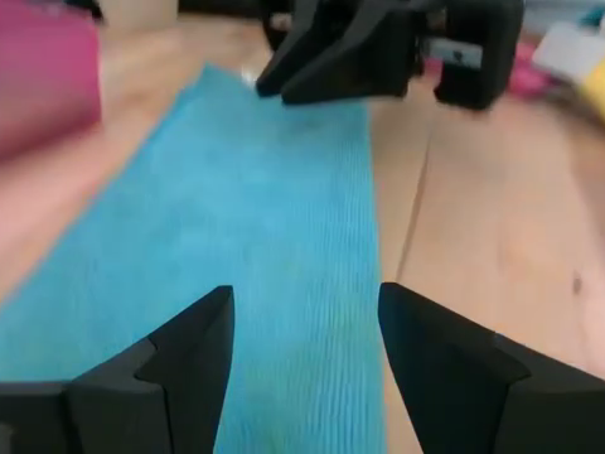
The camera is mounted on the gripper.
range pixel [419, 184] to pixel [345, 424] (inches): 6.3
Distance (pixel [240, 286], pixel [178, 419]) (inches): 4.4
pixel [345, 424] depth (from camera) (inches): 5.1
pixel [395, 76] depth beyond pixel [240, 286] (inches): 3.3
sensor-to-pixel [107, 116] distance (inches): 11.7
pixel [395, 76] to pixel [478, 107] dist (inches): 2.0
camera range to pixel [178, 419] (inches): 2.4
